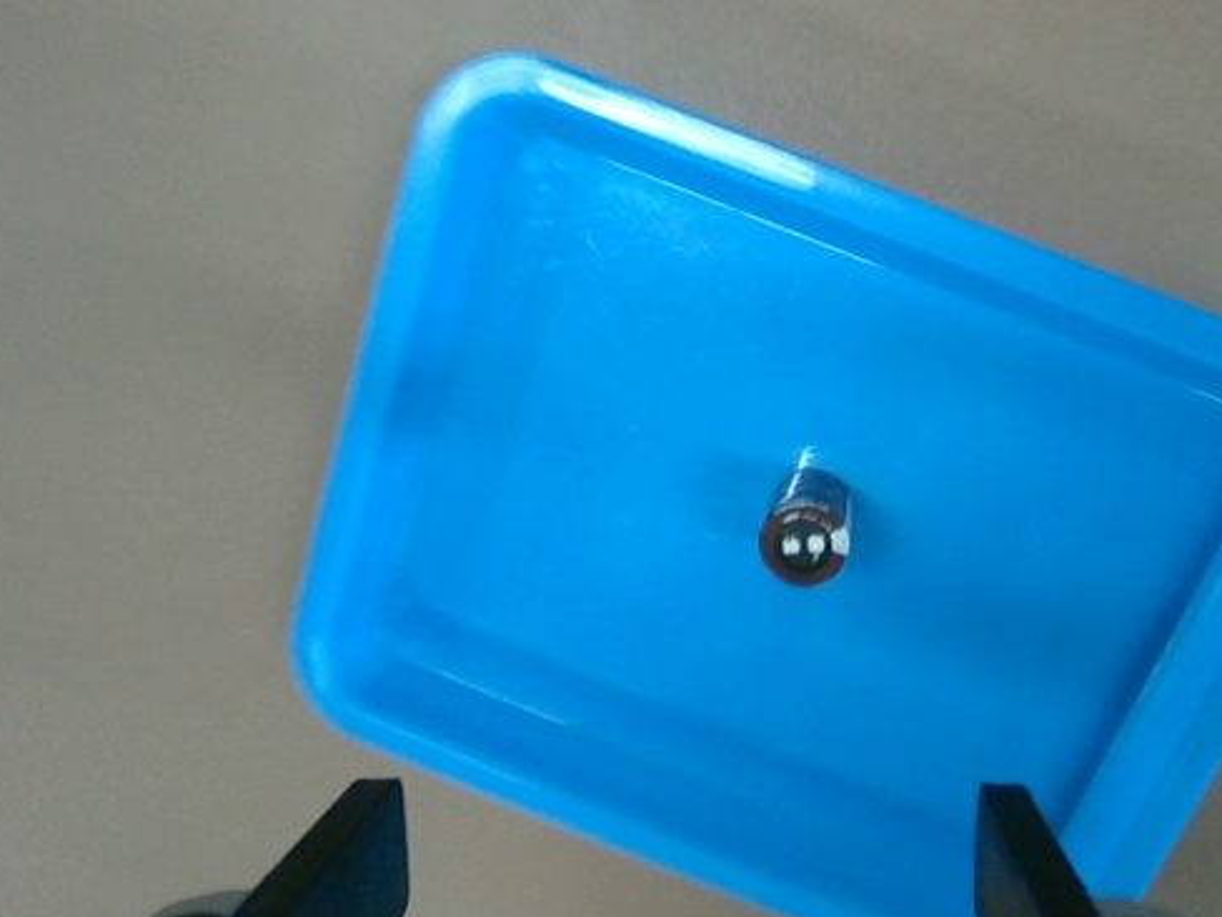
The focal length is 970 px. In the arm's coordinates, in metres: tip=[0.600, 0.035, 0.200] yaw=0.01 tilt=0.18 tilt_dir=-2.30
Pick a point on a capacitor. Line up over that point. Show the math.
Capacitor: at (807, 534)
Spot straight below the gripper: (779, 555)
Error right in the picture ≈ 0.010 m
Error up in the picture ≈ 0.007 m
Picture right, in the arm's axes = (cos(yaw), sin(yaw)) = (cos(0.01), sin(0.01)) = (1.000, 0.010)
Picture up, in the arm's axes = (-sin(yaw), cos(yaw)) = (-0.010, 1.000)
Move = error right · picture right + error up · picture up = 0.010 · (1.000, 0.010) + 0.007 · (-0.010, 1.000) = (0.010, 0.007) m
Goal = tip + move = (0.600, 0.035) + (0.010, 0.007) = (0.610, 0.042) m
Length of the move = √(0.010² + 0.007²) = 0.012 m
Lined up before the move (within 0.02 m)? 0.012 < 0.02, so yes
